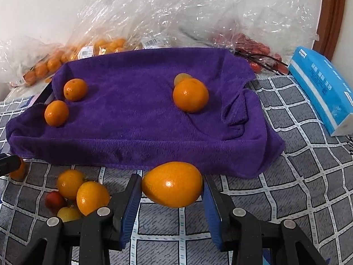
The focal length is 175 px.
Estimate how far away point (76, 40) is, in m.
0.330
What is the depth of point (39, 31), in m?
0.348
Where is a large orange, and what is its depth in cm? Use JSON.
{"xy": [173, 184], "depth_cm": 10.3}
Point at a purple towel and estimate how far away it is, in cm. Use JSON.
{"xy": [139, 126], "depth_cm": 21.1}
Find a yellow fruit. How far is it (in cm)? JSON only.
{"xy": [75, 193], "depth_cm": 14.3}
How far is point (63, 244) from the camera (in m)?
0.056
